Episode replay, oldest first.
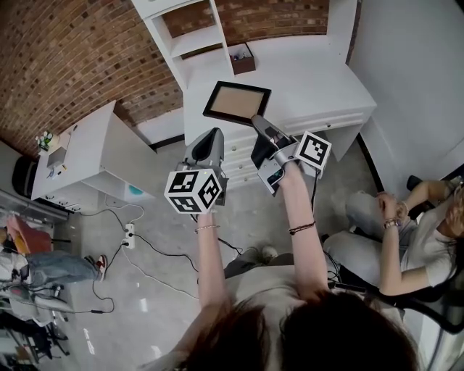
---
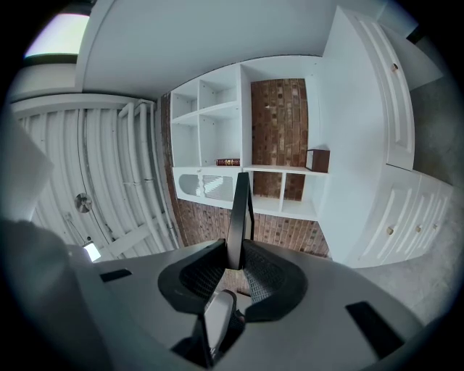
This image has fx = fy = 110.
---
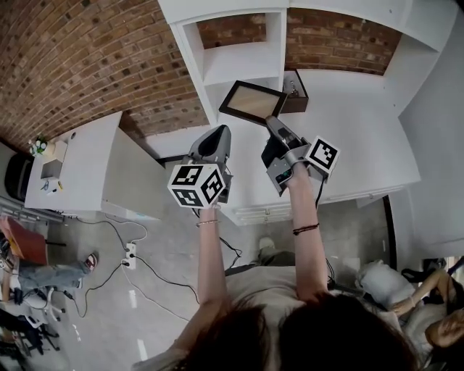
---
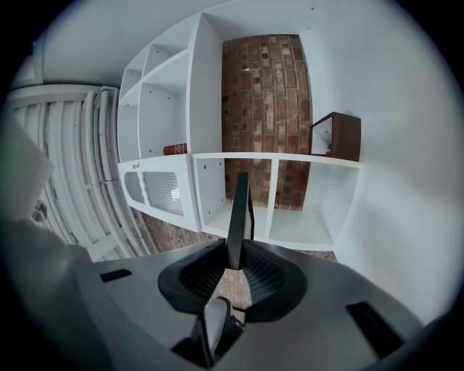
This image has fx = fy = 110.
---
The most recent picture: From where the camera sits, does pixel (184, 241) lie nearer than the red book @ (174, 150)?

nope

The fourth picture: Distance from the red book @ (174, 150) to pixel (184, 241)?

The straight-line distance between pixel (184, 241) and the red book @ (174, 150) is 37.3 inches.

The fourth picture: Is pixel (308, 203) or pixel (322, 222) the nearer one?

Weighing pixel (308, 203) against pixel (322, 222) for camera distance, the nearer is pixel (322, 222).

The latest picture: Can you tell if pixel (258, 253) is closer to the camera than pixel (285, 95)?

yep

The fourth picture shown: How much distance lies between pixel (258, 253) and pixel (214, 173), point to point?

Straight-line distance, pixel (258, 253) to pixel (214, 173): 15.8 inches.

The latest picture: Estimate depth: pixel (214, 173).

The image puts pixel (214, 173) at a depth of 17.9 inches.

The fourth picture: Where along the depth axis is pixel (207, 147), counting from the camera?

The distance from the camera to pixel (207, 147) is 16.2 inches.

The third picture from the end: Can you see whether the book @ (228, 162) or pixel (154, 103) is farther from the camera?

From the camera's viewpoint, the farther of the book @ (228, 162) and pixel (154, 103) is pixel (154, 103).

